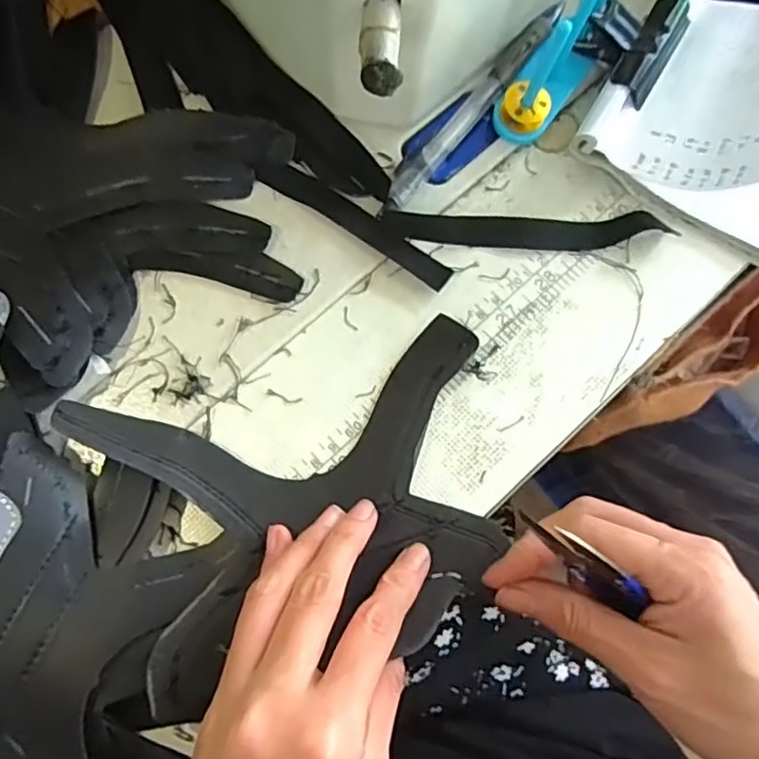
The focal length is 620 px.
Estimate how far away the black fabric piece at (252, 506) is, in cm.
24.8
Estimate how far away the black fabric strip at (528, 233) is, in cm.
28.7
